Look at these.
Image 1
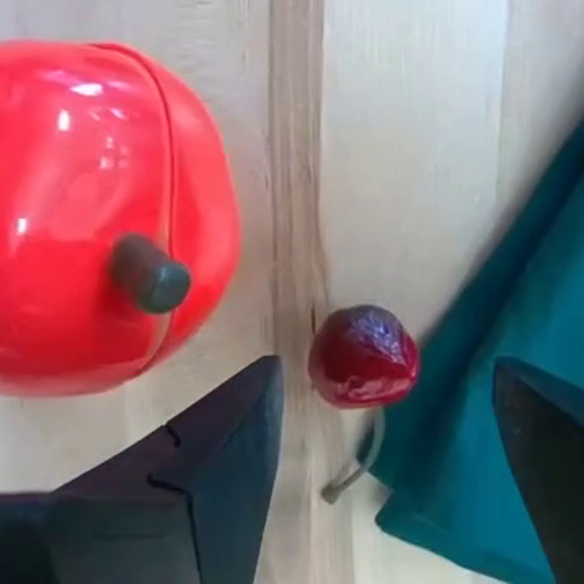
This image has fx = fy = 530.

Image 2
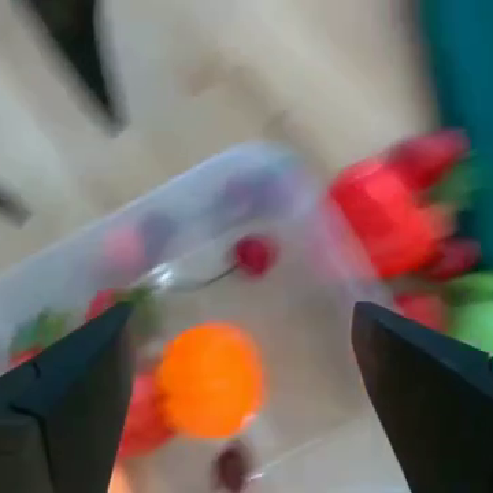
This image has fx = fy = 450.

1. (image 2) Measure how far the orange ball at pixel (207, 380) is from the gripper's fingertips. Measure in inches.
I'd put it at 3.7 inches.
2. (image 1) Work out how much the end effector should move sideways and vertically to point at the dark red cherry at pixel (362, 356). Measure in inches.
Go 0.3 inches left and 0.1 inches up.
